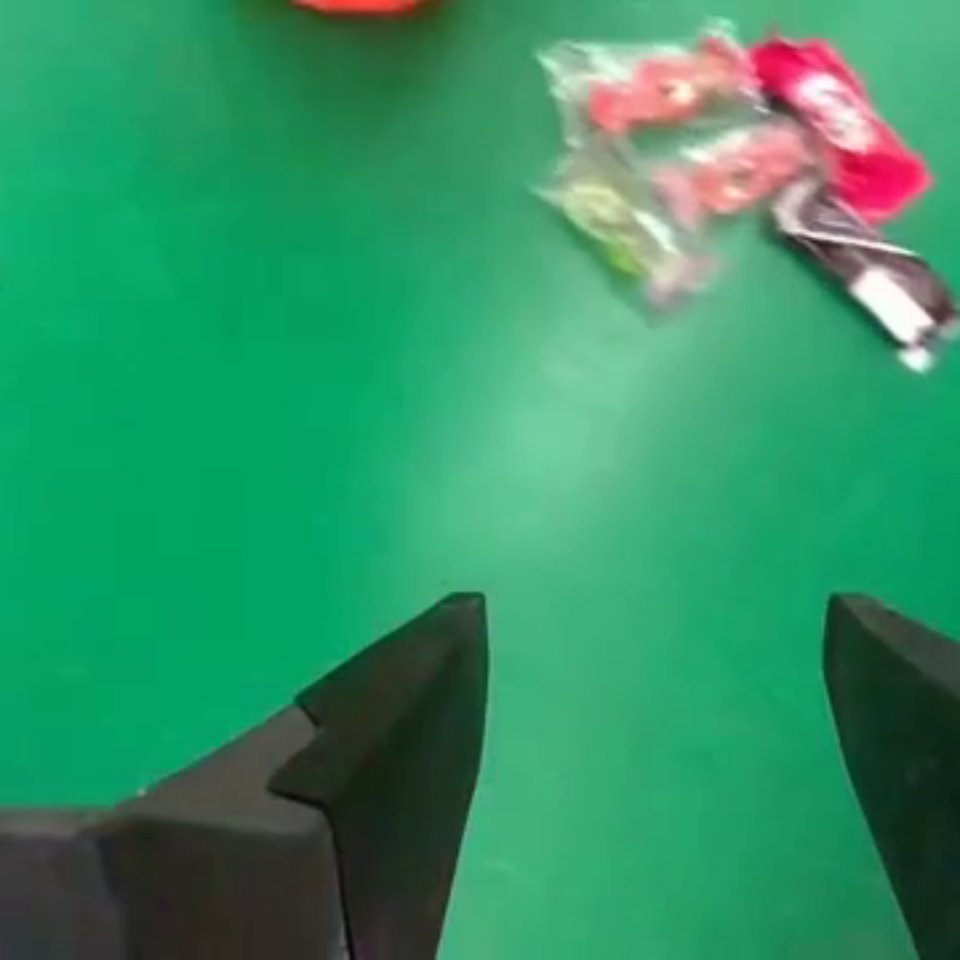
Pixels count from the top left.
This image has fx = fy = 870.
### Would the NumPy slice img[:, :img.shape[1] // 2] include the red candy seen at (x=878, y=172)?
no

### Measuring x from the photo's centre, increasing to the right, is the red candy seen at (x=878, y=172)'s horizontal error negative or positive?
positive

